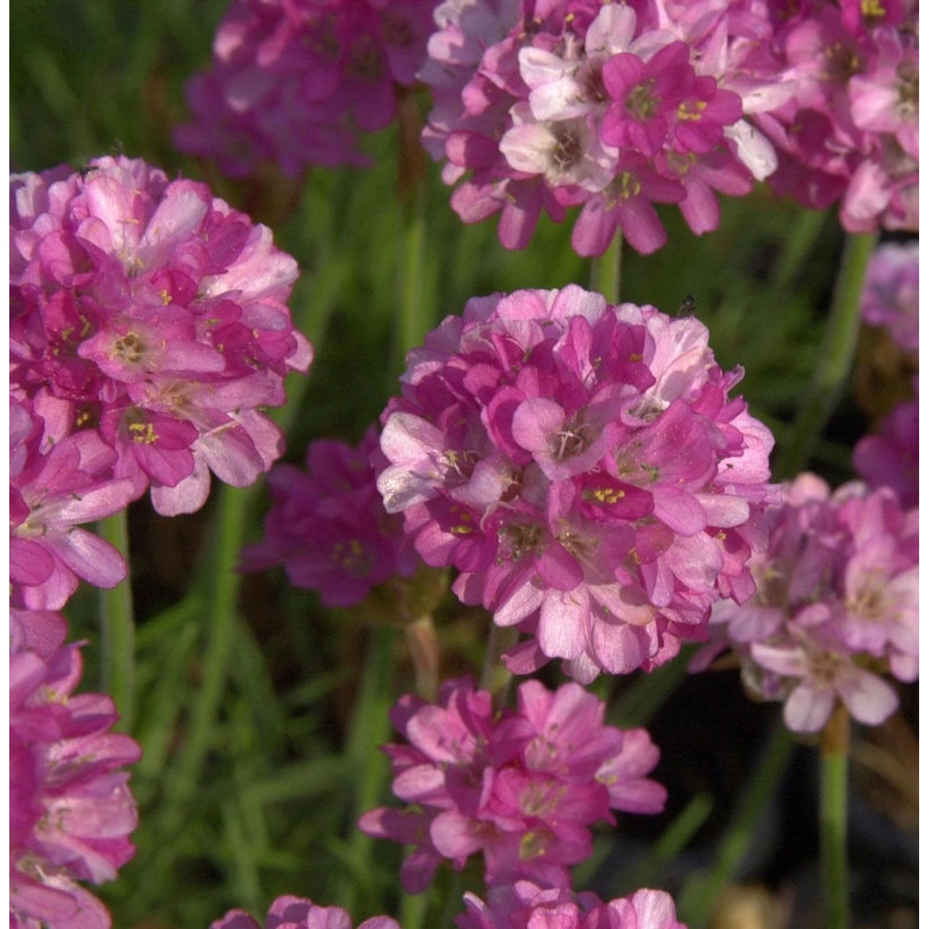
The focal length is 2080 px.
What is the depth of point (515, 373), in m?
0.124
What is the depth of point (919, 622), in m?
0.149
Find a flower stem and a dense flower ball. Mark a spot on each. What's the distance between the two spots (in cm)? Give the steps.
Flower stem: pixel (212, 655), depth ≈ 17.3 cm
Dense flower ball: pixel (579, 475), depth ≈ 12.2 cm
Gap in the image plane ≈ 3.2 cm
Depth gap = 17.3 - 12.2 = 5.1 cm
Total distance = √(gap in the image plane² + depth gap²) = √(3.2² + 5.1²) = 6.0 cm
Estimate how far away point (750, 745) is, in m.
0.219
